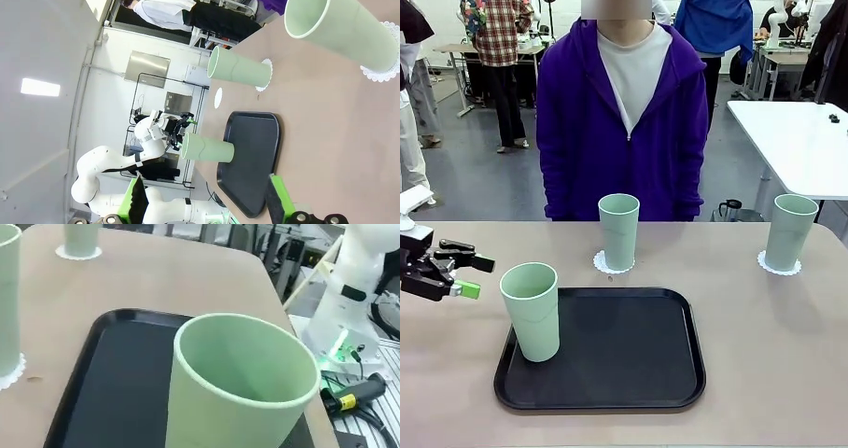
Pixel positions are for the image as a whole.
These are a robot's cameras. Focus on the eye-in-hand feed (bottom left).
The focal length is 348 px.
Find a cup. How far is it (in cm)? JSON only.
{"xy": [233, 415], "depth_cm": 16.4}
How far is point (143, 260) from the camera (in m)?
0.690
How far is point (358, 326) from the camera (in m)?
0.723
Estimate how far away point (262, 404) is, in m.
0.162
